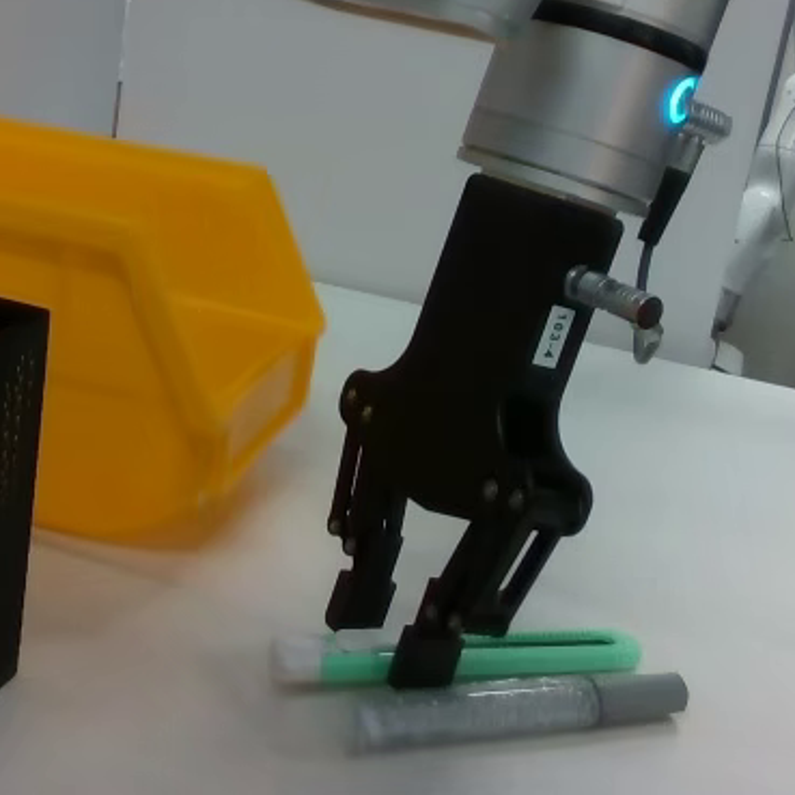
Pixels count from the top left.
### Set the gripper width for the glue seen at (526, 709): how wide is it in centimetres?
1.7 centimetres

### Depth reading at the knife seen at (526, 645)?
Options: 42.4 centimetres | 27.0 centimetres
42.4 centimetres

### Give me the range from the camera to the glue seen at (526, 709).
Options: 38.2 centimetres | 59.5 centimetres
38.2 centimetres

